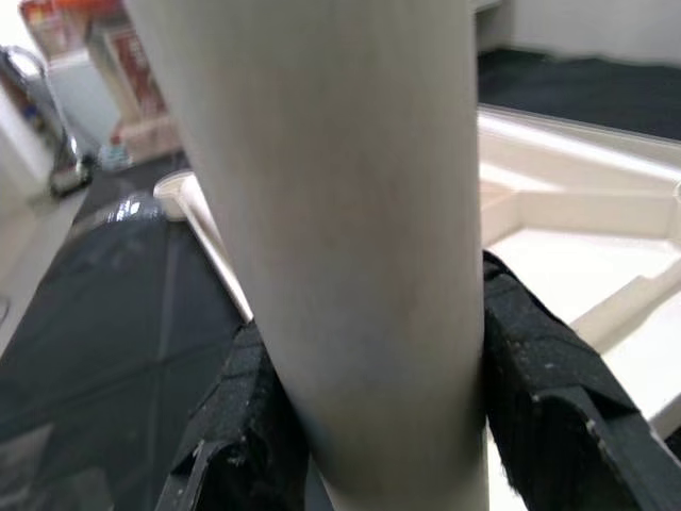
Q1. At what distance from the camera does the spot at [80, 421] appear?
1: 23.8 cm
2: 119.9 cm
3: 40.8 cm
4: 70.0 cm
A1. 1

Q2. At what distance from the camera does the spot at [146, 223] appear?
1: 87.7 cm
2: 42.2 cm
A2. 2

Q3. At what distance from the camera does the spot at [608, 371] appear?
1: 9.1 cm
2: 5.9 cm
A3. 2

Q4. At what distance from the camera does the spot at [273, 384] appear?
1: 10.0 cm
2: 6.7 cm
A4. 2

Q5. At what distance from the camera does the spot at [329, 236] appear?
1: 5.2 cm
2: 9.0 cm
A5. 1

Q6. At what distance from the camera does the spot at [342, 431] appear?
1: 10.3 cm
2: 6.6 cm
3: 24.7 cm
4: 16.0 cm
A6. 2

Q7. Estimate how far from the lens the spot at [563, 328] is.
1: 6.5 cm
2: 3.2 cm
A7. 1

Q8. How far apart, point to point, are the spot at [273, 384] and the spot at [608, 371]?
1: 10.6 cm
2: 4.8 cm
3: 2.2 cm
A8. 2

